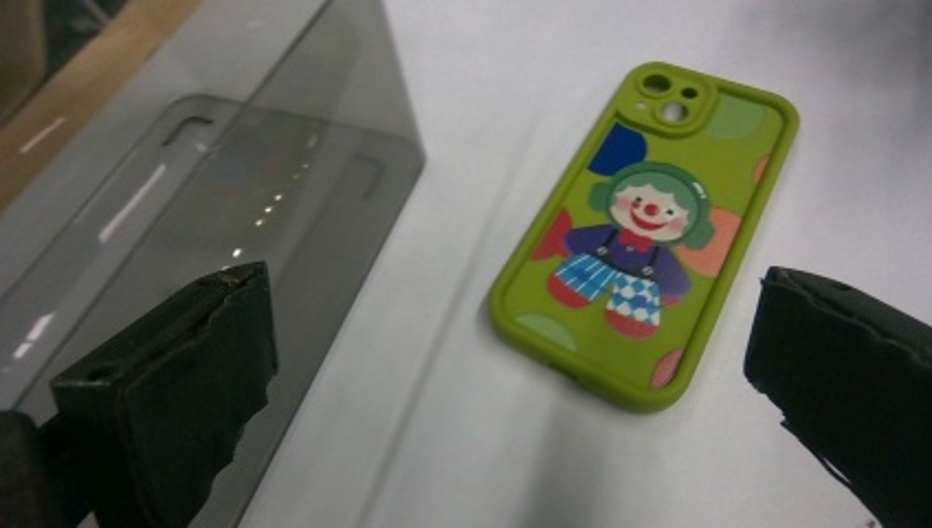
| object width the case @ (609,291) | 7 centimetres |
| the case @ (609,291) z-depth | 17 centimetres |
